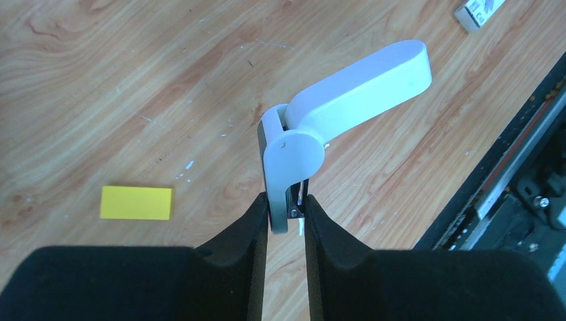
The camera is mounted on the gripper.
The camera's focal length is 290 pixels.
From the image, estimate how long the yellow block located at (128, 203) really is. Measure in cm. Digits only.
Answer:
5.1
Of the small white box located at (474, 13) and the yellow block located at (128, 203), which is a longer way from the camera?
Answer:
small white box
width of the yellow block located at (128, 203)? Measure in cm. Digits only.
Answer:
2.4
